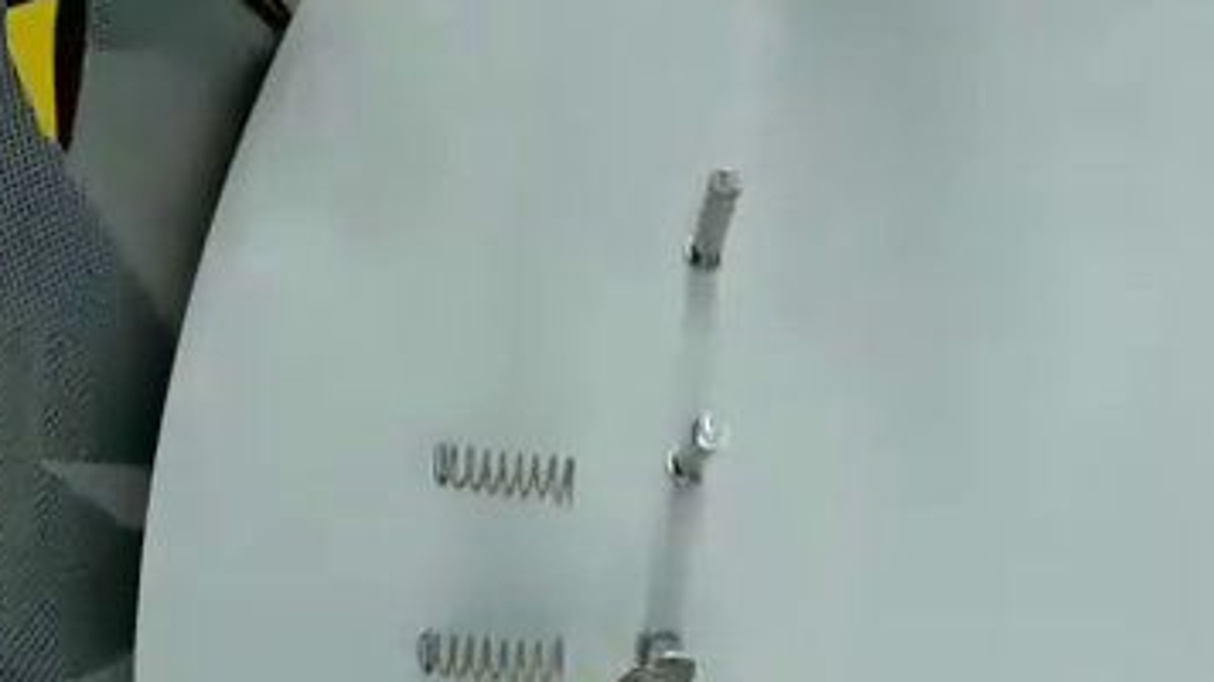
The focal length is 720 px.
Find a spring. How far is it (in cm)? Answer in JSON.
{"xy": [513, 475], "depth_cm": 26.5}
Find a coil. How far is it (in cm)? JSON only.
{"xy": [458, 656], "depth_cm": 24.5}
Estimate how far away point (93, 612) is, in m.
0.247
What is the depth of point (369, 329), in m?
0.277
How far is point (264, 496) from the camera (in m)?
0.257
